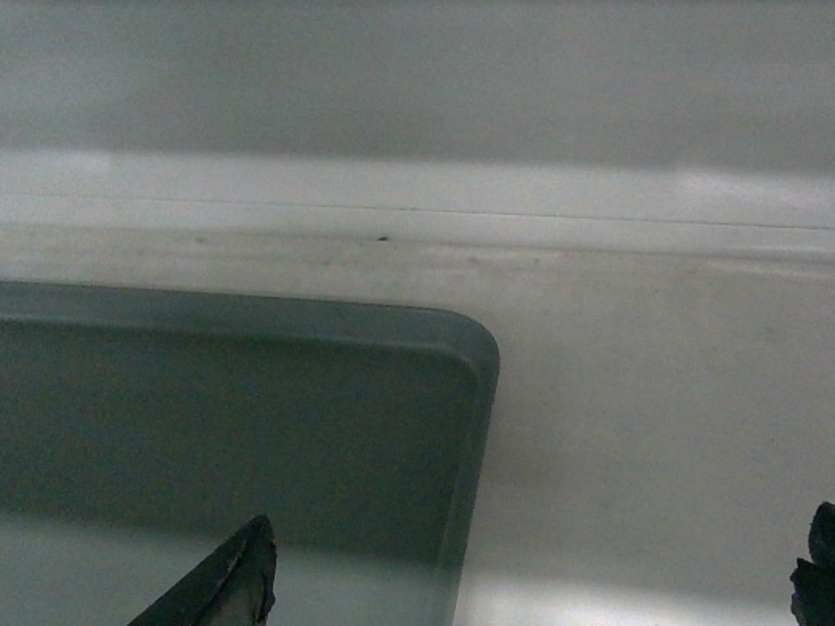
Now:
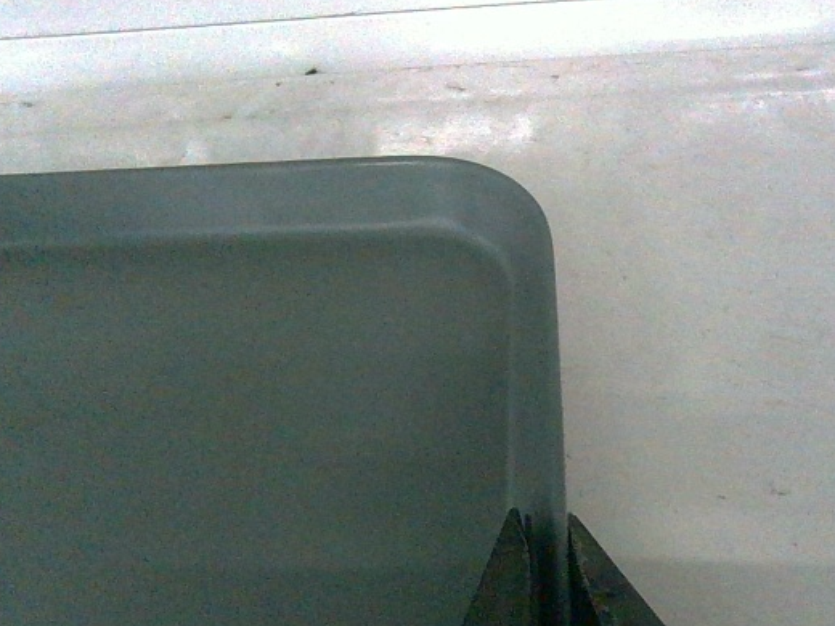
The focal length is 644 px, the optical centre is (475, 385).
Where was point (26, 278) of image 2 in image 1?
[205, 351]
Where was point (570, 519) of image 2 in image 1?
on the gripper
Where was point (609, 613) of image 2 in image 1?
on the gripper
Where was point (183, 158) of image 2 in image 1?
[299, 287]
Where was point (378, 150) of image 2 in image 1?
[419, 296]
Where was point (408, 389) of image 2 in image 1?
[421, 434]
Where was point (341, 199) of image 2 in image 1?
[395, 326]
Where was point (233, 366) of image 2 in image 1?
[326, 412]
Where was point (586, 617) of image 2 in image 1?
on the gripper
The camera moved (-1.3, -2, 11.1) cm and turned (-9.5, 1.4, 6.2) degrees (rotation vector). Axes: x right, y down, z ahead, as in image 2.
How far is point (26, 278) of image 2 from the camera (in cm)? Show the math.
Match in image 1: (205, 351)
Lens distortion: small
With the camera's turn undone = (205, 351) rotated by (9.5, -1.4, -6.2) degrees = (173, 273)
Shift in x = 173 - 26 = 147 px
Pixels from centre = 173 - 475 = -302 px
Depth = (focal length * move right - pixels from centre * move ahead) / shift = (644 * (-1.3) - (-302) * 11.1) / 147 = (-837.2 - (-3352.2)) / 147 = 2515 / 147 = 17.1 cm
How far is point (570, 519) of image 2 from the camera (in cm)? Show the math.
Match in image 1: it moves with the camera, so can't triangulate
Depth ≈ 9.5 cm
